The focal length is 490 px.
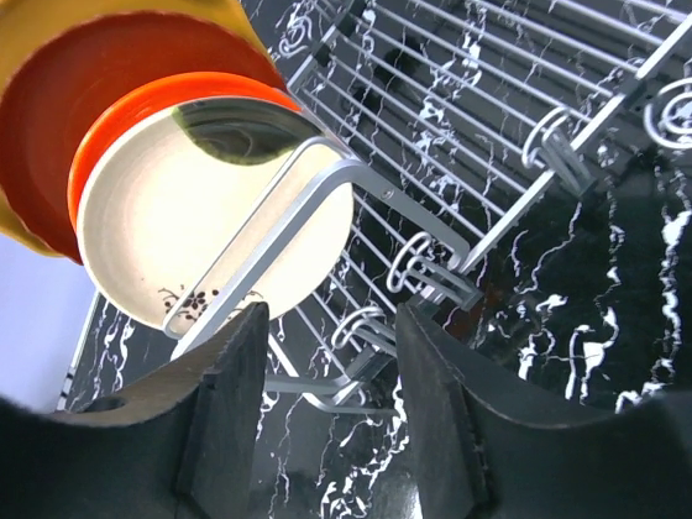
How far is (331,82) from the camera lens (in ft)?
1.91

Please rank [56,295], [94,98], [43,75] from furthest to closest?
1. [56,295]
2. [94,98]
3. [43,75]

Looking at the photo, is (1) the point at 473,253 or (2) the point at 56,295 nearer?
(1) the point at 473,253

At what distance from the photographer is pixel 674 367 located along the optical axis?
338mm

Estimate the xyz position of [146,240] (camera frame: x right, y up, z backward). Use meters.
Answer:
(-0.109, 0.010, -0.261)

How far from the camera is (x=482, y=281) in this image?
1.398 feet

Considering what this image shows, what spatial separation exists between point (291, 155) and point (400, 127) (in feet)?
0.96

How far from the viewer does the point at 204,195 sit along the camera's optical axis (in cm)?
26.0

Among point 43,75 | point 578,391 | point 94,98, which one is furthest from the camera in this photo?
point 94,98

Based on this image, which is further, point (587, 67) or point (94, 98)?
point (587, 67)

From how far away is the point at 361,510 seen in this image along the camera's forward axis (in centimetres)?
43.3

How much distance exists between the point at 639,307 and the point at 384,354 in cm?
19.1

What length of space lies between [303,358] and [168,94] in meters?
0.33

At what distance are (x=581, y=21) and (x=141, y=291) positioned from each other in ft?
1.43

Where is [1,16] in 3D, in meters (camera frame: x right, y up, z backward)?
(-0.155, 0.109, -0.211)

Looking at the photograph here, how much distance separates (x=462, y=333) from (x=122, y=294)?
205 mm

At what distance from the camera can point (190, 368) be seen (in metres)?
0.10

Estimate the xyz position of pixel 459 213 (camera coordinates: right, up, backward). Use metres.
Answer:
(0.105, 0.043, -0.452)

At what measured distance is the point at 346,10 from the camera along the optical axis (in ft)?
1.65

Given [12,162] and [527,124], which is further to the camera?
[527,124]

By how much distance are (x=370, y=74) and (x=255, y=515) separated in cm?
49.3

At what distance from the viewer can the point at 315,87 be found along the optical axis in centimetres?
59.7

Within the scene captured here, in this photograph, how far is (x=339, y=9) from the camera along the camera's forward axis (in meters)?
0.51
